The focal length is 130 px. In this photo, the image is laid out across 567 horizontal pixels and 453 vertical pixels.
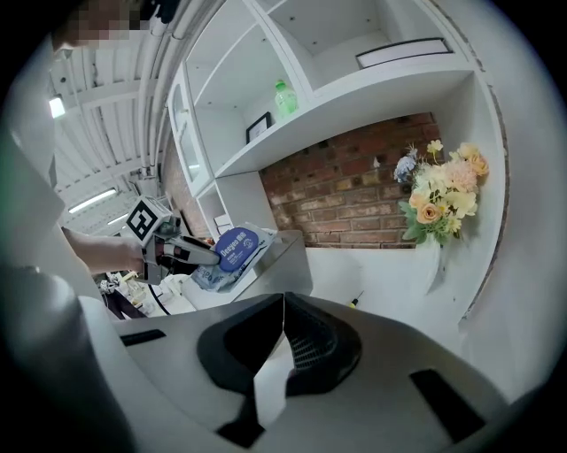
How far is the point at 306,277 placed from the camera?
0.429 meters

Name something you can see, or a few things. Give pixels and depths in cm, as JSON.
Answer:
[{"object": "brick wall", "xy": [355, 190], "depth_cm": 46.9}]

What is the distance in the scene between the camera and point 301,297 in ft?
0.316

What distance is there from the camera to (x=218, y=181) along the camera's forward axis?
45.9 centimetres

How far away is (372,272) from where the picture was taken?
430 mm

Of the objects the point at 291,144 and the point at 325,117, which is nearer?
the point at 325,117

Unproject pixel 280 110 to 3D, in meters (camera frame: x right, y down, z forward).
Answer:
(-0.010, -0.363, 0.330)

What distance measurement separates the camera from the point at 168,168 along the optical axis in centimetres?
188.1

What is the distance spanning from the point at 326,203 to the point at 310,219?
0.392 ft

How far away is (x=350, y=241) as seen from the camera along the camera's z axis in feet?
1.866

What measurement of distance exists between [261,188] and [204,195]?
302 millimetres

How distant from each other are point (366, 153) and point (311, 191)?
271 millimetres

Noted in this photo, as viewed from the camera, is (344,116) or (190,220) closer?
(344,116)

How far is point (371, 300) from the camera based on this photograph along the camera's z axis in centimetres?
34.1

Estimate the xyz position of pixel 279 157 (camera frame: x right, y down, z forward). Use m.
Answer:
(-0.017, -0.280, 0.491)

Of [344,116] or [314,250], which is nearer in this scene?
[344,116]

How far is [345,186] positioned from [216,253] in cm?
49.2

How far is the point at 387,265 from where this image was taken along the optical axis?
417 mm
